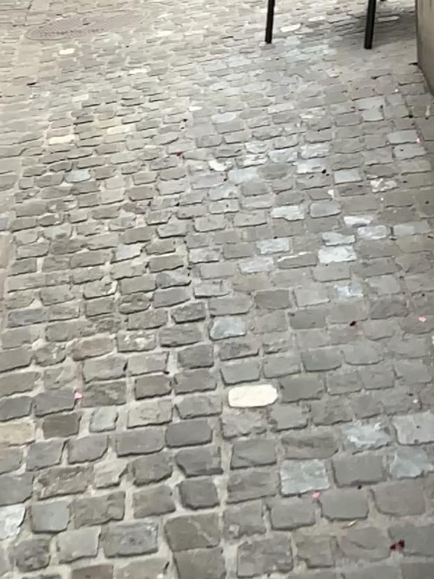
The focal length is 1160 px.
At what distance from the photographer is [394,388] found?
259cm

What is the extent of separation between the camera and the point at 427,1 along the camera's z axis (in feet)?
12.8

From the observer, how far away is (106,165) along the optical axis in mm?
3959

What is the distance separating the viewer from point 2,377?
9.20 ft

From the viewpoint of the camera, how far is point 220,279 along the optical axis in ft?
10.3

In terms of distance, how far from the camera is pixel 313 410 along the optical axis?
8.36 feet

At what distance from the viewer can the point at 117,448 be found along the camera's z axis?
2.51 m

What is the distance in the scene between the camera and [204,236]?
3378 mm

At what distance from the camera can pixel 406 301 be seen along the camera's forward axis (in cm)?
292
